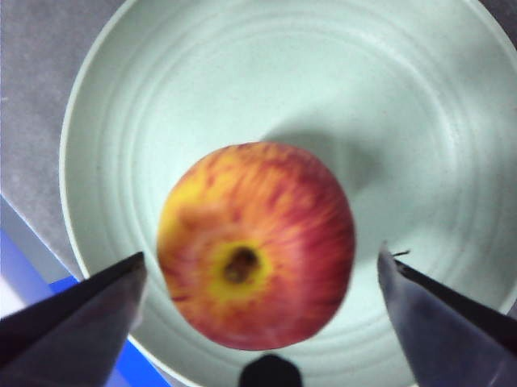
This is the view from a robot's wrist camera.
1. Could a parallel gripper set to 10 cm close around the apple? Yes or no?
yes
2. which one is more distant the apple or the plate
the plate
